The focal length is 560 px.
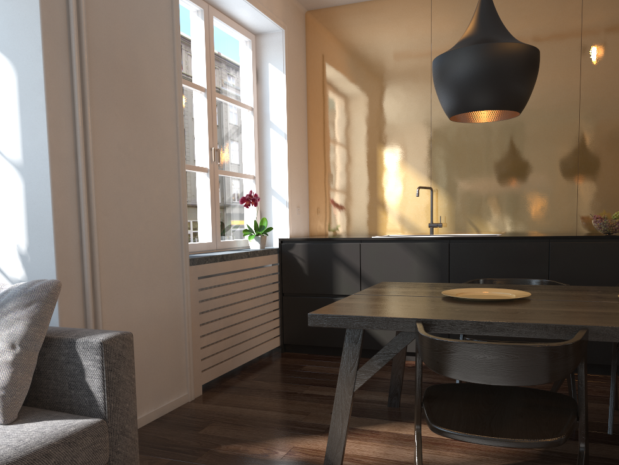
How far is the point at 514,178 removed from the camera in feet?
14.1

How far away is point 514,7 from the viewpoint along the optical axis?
4.30 meters

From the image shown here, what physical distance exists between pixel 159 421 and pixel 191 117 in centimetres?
4904

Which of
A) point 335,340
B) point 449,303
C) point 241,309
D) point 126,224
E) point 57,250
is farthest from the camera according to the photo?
point 335,340

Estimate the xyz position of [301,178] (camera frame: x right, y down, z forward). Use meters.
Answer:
(-0.06, -0.46, 4.79)

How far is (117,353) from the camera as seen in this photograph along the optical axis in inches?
69.8

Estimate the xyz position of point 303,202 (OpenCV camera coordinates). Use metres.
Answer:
(-0.05, -0.25, 4.81)

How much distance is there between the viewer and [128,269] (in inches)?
106

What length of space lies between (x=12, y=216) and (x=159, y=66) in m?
1.11

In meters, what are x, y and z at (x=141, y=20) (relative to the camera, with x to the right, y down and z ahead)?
(-0.83, -1.04, 2.85)

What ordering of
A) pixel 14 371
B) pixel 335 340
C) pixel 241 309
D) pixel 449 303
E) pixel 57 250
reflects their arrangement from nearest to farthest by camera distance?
pixel 14 371 → pixel 449 303 → pixel 57 250 → pixel 241 309 → pixel 335 340

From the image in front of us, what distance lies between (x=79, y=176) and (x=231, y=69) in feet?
173

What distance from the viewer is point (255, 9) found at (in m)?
4.03

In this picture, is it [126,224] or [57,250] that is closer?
[57,250]

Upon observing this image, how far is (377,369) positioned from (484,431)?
0.46 metres

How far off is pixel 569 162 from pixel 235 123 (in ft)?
166

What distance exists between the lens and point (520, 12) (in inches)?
169

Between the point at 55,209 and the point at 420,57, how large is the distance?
323cm

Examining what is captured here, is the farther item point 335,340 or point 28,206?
point 335,340

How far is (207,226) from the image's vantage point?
14206mm

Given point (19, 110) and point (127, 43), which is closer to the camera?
point (19, 110)

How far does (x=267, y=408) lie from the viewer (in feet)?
9.77

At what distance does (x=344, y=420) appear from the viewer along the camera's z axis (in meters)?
1.96
